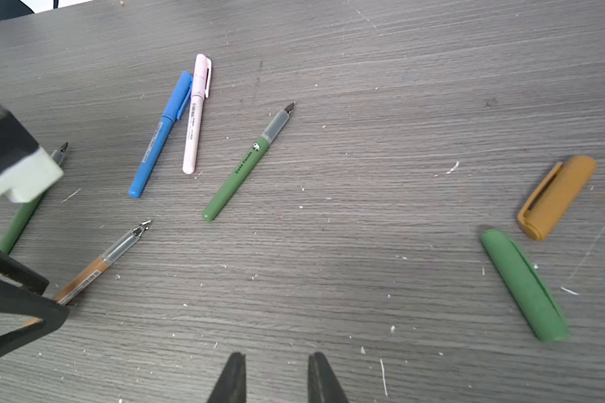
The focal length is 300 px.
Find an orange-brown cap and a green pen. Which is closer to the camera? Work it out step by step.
Orange-brown cap: at (558, 197), depth: about 17.6 cm
Green pen: at (244, 165), depth: about 24.8 cm
Depths: 17.6 < 24.8
Closer to the camera: orange-brown cap
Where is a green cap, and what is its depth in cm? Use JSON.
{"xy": [526, 285], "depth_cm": 16.1}
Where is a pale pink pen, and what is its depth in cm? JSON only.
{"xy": [195, 114], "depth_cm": 29.2}
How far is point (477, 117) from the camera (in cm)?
22.1
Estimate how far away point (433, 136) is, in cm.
22.4
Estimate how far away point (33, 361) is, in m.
0.233
